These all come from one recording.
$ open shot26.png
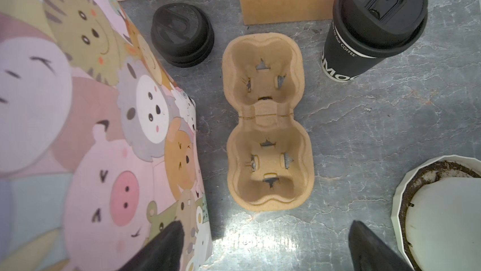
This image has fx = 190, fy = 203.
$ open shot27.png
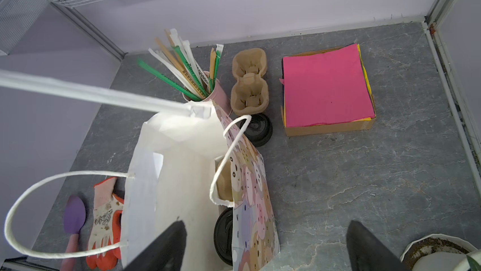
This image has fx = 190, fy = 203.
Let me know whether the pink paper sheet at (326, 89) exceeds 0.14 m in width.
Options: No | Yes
Yes
